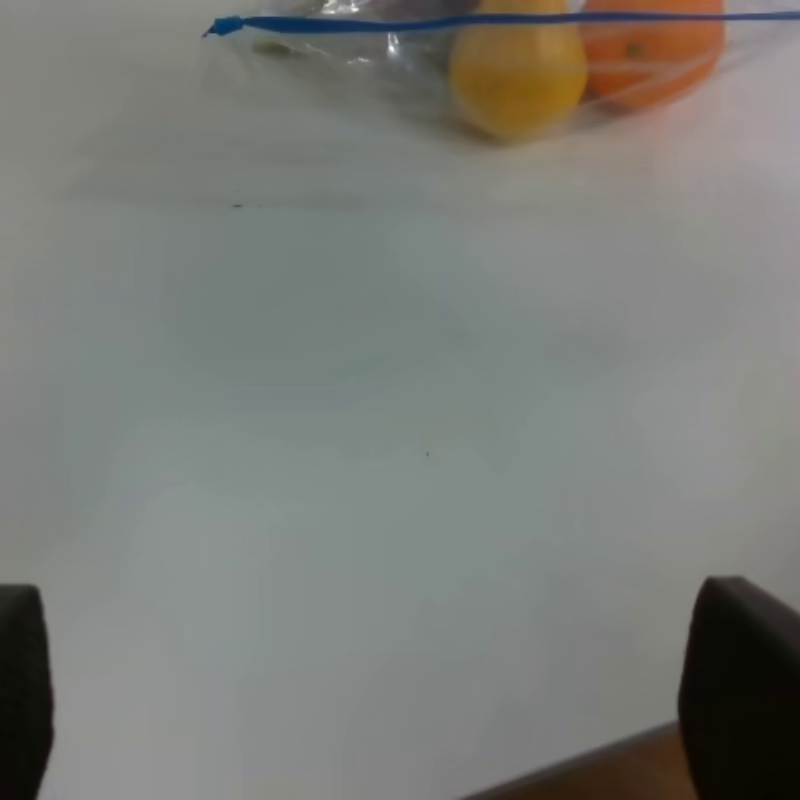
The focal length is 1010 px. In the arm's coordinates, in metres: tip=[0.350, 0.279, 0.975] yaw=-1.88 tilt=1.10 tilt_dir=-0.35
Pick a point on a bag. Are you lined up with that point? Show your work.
Bag: at (517, 50)
Going straight down, the gripper lands: below the picture
Error right in the picture ≈ 0.087 m
Error up in the picture ≈ 0.353 m
Picture right, in the arm's axes = (cos(yaw), sin(yaw)) = (cos(-1.88), sin(-1.88)) = (-0.304, -0.953)
Picture up, in the arm's axes = (-sin(yaw), cos(yaw)) = (0.953, -0.304)
Move = error right × picture right + error up × picture up = 0.087 × (-0.304, -0.953) + 0.353 × (0.953, -0.304) = (0.310, -0.190) m
New position = tip + move = (0.350, 0.279) + (0.310, -0.190) = (0.660, 0.089) m
Length of the move = √(0.310² + (-0.190)²) = 0.364 m
Lined up (within 0.02 m)? 0.364 ≥ 0.02, so no
